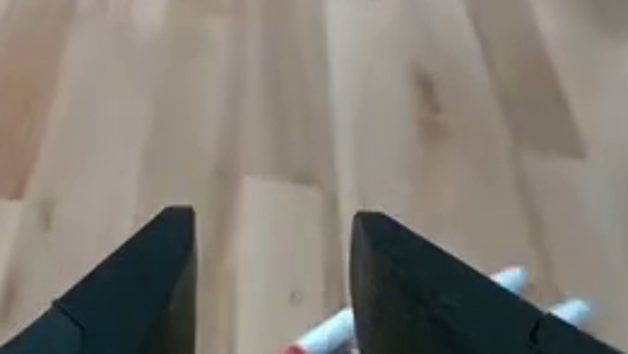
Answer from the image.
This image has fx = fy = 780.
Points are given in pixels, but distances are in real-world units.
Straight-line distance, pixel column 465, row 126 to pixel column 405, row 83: 0.04 meters.
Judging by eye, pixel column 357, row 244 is 0.11 meters from the camera.
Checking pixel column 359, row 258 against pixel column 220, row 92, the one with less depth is pixel column 359, row 258.
